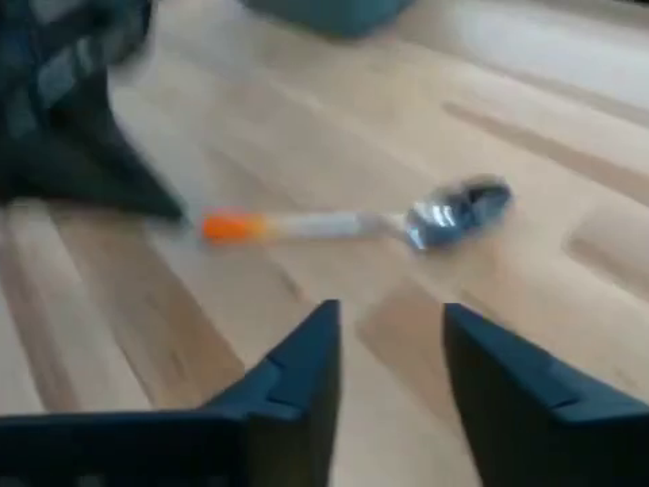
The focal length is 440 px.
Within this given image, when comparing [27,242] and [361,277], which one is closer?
[361,277]

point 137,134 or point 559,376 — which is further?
point 137,134

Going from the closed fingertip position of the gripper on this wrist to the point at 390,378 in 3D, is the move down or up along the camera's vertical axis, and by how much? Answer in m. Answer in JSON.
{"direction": "down", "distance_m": 0.037}

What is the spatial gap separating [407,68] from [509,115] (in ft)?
0.28

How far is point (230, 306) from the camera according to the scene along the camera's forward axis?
22.7cm

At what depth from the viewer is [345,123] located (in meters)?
0.28

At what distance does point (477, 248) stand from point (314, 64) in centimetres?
20.7

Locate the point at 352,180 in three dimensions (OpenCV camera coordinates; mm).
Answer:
(16, -36, 251)

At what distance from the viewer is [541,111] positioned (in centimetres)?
23.6

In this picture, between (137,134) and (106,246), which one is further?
(137,134)

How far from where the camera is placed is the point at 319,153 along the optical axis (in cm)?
27.3

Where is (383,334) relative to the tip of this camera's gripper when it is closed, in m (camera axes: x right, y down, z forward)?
(0.007, 0.021, 0.084)

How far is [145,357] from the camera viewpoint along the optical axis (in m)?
0.23

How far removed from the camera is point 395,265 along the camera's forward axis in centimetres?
20.9

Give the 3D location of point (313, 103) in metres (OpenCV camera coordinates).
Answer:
(-0.007, -0.097, 0.304)

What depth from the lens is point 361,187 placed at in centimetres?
24.6

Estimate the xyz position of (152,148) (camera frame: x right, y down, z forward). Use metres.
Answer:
(-0.126, -0.070, 0.333)

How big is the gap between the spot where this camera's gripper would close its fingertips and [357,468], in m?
0.09

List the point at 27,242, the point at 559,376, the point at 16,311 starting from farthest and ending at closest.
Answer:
the point at 27,242, the point at 16,311, the point at 559,376

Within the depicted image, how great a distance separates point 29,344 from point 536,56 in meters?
0.34

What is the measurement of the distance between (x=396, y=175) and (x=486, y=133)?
0.06 metres

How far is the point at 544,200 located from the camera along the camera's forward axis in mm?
203

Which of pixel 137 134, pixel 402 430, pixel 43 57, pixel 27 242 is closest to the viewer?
pixel 402 430

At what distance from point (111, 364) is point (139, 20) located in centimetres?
17.7

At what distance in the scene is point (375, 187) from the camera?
9.54 inches

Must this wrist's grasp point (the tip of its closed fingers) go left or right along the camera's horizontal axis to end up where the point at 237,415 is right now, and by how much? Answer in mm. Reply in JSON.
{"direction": "left", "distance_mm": 27}

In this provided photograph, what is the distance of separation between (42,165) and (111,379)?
106mm
